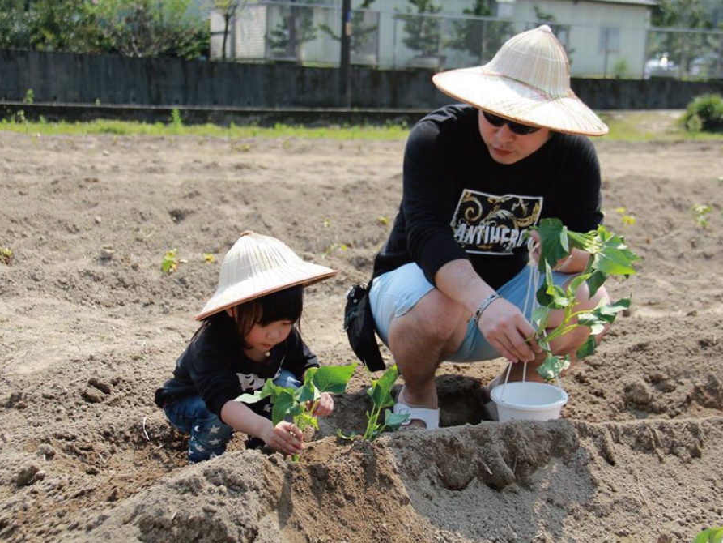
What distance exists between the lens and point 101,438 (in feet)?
10.1

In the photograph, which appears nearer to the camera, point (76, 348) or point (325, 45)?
point (76, 348)

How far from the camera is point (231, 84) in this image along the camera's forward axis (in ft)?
47.8

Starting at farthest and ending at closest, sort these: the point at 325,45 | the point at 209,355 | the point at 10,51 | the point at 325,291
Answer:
the point at 325,45 > the point at 10,51 > the point at 325,291 > the point at 209,355

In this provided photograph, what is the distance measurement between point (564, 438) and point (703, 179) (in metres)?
6.02

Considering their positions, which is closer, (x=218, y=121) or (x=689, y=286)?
(x=689, y=286)

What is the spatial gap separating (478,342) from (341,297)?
1823mm

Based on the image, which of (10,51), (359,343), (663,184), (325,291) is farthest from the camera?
(10,51)

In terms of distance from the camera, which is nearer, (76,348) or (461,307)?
(461,307)

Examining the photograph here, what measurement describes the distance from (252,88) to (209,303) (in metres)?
12.4

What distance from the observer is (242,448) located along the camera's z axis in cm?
318

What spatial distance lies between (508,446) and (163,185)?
4150 millimetres

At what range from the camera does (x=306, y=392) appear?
8.05ft

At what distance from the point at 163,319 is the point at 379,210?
232cm

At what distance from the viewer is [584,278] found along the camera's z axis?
9.10 ft

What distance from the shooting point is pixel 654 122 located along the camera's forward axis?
1658 centimetres

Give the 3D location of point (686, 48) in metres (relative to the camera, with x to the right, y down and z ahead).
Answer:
(8.02, -5.51, 21.97)

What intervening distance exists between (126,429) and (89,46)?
46.1 ft

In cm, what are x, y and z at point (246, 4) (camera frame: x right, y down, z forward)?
(-223, -517, 1727)

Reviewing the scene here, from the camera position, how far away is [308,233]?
592cm

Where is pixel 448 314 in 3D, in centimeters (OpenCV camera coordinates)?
(30, 15, 310)

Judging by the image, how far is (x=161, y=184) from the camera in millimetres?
6300

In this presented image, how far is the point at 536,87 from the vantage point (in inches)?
119
